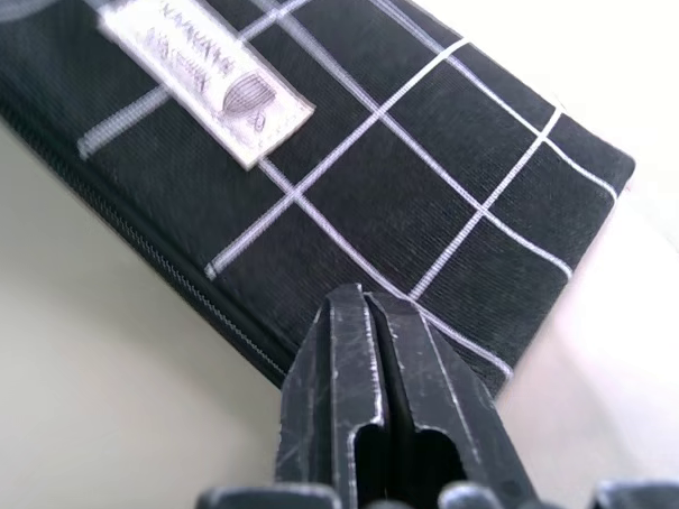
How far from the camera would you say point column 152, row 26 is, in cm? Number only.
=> 11.3
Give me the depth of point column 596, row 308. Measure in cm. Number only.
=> 13.7
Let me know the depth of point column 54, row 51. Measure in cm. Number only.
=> 10.5
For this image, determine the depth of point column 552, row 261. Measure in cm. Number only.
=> 12.6
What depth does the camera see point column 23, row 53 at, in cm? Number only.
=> 10.3
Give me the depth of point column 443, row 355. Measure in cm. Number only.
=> 6.8
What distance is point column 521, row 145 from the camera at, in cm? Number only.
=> 13.7
